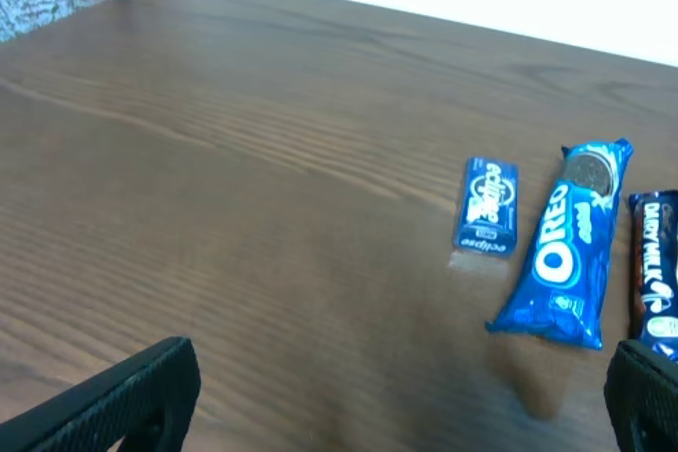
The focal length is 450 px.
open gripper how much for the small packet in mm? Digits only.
37

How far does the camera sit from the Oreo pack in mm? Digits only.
259

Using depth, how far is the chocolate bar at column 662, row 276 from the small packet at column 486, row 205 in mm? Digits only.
114

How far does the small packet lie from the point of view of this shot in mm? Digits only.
302

